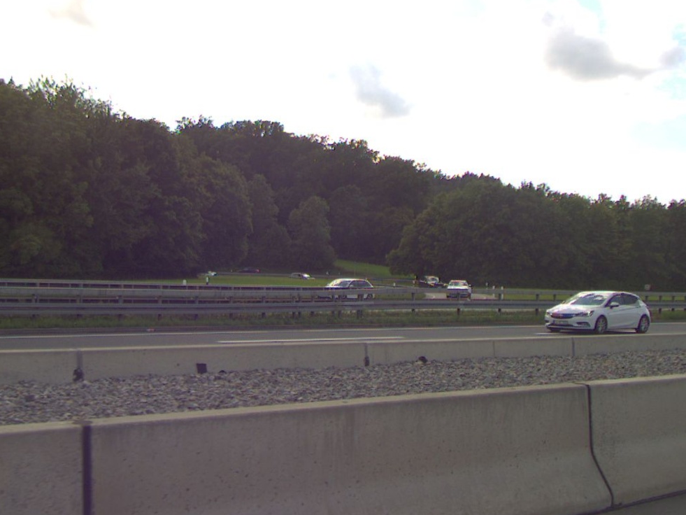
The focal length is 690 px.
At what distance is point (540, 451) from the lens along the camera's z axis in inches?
201

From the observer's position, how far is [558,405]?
529cm

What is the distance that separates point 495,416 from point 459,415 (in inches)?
12.5

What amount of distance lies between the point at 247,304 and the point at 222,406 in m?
18.8

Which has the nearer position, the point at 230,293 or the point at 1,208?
the point at 230,293

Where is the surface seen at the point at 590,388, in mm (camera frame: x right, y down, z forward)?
(1820, 953, 5536)

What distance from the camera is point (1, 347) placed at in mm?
5095

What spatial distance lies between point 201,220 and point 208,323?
4946 centimetres

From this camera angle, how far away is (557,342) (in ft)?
31.0

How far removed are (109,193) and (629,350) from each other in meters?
46.7

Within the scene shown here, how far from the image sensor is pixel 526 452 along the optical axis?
5033mm

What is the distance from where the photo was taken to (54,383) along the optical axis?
485 cm

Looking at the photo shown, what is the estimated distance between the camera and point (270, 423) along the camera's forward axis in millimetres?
3713

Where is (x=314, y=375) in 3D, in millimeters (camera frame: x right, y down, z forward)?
(-266, 1002, 6121)

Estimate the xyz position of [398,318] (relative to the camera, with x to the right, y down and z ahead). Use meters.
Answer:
(1.98, 2.24, 26.69)

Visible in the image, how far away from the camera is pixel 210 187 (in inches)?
2851

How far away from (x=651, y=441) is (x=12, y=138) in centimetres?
4593

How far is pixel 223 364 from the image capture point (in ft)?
20.7

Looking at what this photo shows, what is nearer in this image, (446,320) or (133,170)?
(446,320)

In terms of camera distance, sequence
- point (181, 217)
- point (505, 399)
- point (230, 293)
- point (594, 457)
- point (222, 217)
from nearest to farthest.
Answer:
point (505, 399) → point (594, 457) → point (230, 293) → point (181, 217) → point (222, 217)

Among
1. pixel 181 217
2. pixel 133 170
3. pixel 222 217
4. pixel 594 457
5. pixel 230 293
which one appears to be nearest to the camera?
pixel 594 457

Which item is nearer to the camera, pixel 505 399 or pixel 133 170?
pixel 505 399

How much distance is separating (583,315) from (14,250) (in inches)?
1421
